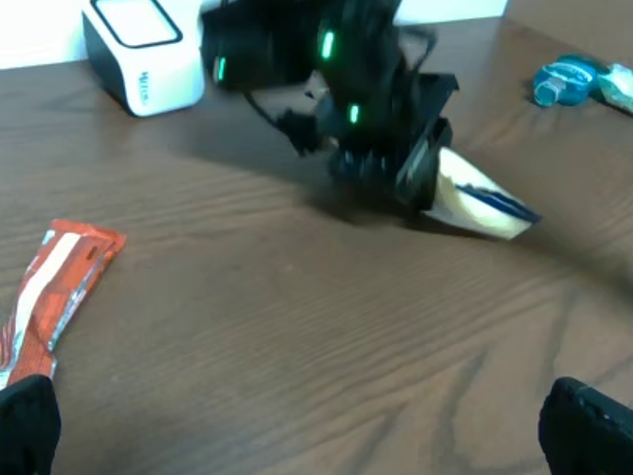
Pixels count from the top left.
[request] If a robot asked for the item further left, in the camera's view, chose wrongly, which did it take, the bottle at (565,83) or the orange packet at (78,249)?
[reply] the bottle
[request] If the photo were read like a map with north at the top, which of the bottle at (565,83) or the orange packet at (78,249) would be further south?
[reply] the orange packet
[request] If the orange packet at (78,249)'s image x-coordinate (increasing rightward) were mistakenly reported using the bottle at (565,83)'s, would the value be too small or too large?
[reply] too large
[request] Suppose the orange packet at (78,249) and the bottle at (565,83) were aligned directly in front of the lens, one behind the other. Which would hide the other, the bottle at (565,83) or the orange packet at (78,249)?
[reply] the orange packet
